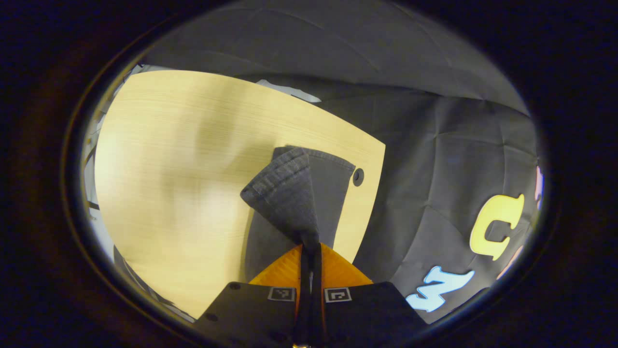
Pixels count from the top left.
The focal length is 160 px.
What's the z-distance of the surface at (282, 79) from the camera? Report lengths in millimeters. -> 826 millimeters.
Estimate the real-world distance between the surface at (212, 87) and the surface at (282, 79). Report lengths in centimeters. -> 85.0 centimeters.
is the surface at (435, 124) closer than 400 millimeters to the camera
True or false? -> False.
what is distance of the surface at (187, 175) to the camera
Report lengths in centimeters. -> 19.4 centimeters.
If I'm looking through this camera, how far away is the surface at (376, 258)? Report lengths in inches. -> 22.1 inches.
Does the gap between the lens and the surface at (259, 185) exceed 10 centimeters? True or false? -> True.
